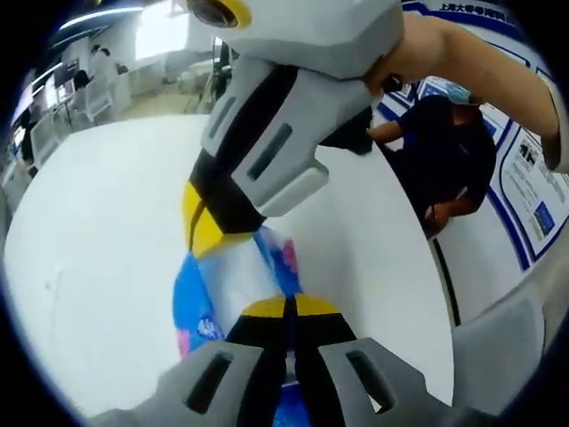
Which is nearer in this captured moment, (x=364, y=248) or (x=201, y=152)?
(x=201, y=152)

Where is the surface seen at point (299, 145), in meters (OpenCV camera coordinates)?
(0.003, -0.024, 0.064)

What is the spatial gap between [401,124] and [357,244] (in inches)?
31.69

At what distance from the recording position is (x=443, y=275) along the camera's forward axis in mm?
1142

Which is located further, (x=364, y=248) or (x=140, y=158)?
(x=140, y=158)

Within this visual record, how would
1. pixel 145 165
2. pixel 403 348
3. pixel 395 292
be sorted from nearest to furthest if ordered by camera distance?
pixel 403 348 → pixel 395 292 → pixel 145 165

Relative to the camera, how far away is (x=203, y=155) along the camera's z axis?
0.094 meters

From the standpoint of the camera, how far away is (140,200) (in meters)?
0.202

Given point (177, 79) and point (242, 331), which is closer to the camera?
point (242, 331)

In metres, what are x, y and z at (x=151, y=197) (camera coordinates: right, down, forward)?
(-0.196, -0.021, 0.210)

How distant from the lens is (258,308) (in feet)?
0.290

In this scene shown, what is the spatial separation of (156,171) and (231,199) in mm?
257

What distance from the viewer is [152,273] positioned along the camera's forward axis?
5.92 inches

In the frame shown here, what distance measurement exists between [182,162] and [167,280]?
196 millimetres

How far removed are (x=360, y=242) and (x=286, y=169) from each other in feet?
0.637

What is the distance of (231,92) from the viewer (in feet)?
0.278

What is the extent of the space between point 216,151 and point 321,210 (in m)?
0.185

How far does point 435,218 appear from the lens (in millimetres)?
551

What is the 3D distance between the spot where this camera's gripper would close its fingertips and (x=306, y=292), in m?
0.063

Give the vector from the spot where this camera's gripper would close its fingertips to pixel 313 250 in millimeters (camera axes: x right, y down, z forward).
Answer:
(27, -7, 86)

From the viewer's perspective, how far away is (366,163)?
1.192 ft

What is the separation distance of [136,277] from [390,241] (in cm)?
32.5

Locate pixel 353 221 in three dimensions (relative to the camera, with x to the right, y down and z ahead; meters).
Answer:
(0.086, 0.012, 0.251)

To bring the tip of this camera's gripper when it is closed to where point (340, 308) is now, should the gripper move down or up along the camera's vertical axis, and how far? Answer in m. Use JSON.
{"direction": "down", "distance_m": 0.048}

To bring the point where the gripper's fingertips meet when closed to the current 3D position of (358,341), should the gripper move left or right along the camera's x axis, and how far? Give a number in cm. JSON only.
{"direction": "right", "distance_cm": 2.8}

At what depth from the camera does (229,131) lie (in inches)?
3.31

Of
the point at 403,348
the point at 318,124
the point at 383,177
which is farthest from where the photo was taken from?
the point at 383,177
